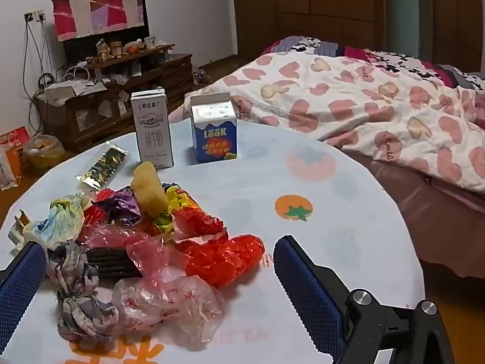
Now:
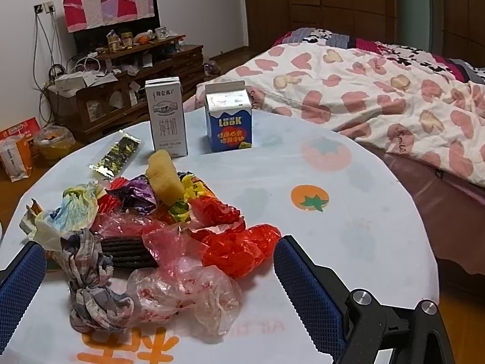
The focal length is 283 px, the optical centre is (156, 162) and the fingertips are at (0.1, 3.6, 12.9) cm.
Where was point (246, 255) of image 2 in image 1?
[228, 265]
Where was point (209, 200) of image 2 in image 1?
[193, 212]
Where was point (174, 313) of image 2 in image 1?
[158, 322]
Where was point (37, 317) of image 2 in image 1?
[26, 325]
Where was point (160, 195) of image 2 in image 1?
[144, 207]
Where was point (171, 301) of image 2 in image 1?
[155, 310]
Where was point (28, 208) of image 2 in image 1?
[16, 219]
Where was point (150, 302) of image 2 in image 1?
[134, 311]
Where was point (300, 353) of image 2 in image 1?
[284, 360]
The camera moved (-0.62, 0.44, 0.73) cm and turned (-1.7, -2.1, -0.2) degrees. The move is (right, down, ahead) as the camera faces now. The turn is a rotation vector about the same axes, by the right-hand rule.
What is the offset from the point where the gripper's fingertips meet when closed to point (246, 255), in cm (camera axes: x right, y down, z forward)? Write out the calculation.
In image 1: (228, 265)
Lens distortion: too large to triangulate
Estimated depth ≈ 22.8 cm
Right of the camera ≈ 7.9 cm
Down from the camera ≈ 8.1 cm
From the fingertips = (right, down, depth) − fingertips = (7.9, 8.1, 22.8) − (0.1, 3.6, 12.9) = (7.8, 4.5, 9.9) cm
If I closed now, would that point be between the fingertips? no
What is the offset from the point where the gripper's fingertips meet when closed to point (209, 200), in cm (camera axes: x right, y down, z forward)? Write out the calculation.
In image 1: (193, 212)
Lens distortion: small
With the camera's turn undone = (193, 212) rotated by (1.7, 2.1, 0.2) degrees = (203, 204)
Parallax in x = 203 − 209 = -6 px, too small to triangulate
Estimated depth ≈ 29.5 cm
Right of the camera ≈ 5.7 cm
Down from the camera ≈ 4.1 cm
From the fingertips = (right, down, depth) − fingertips = (5.7, 4.1, 29.5) − (0.1, 3.6, 12.9) = (5.6, 0.5, 16.6) cm
If I closed now, would that point be between the fingertips? no
